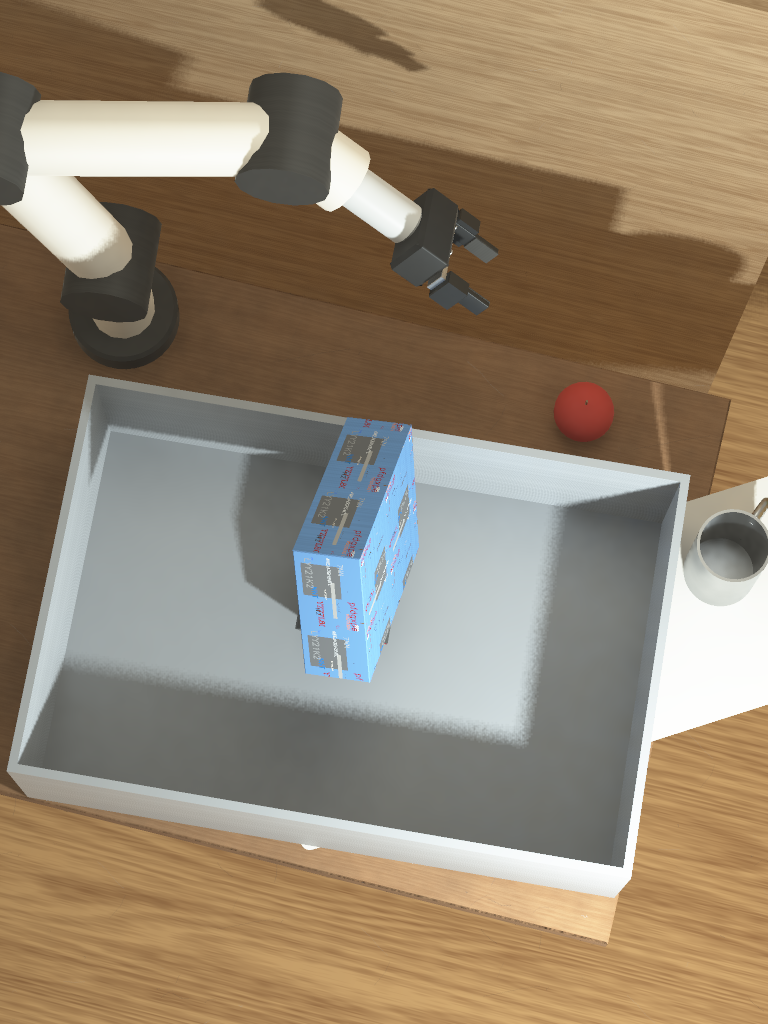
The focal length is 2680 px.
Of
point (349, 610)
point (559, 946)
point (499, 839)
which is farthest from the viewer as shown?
point (559, 946)

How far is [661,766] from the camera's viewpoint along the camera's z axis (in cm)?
337.8

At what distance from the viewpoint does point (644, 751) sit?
255.9 centimetres

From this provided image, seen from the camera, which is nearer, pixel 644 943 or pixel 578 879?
pixel 578 879

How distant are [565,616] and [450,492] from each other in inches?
6.95

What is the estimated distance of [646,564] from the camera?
2.776 metres

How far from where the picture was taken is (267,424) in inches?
105.50

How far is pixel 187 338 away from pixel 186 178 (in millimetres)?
402

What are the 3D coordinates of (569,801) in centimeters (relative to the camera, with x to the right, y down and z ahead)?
(18.8, 29.3, 271.5)

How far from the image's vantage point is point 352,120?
287.9cm

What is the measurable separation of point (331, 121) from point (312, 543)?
15.23 inches

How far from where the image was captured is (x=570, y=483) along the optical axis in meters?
2.699

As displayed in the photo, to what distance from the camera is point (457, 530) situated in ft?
9.132

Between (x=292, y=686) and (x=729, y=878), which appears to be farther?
(x=729, y=878)

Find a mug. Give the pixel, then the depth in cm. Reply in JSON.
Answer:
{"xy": [727, 556], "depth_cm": 277.8}

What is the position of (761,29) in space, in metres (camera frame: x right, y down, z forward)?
(0.343, -0.438, 2.435)

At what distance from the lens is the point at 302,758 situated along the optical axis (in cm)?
272.3

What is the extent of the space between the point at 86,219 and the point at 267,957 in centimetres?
114.7
